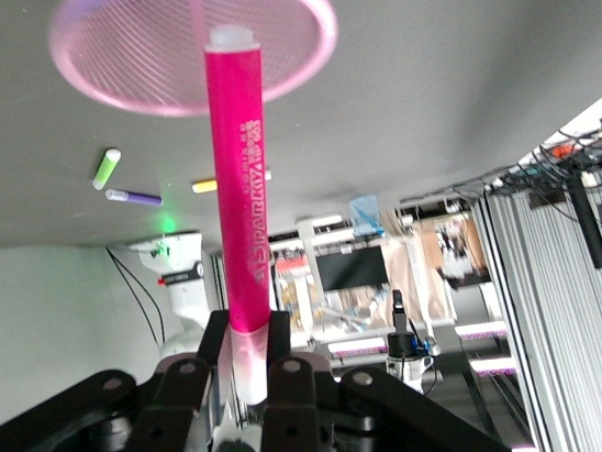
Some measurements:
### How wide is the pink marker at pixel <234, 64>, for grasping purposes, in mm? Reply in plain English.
The real-world width of the pink marker at pixel <234, 64> is close to 14 mm.

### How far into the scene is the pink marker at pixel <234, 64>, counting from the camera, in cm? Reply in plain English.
The camera sees the pink marker at pixel <234, 64> at a depth of 10.6 cm.

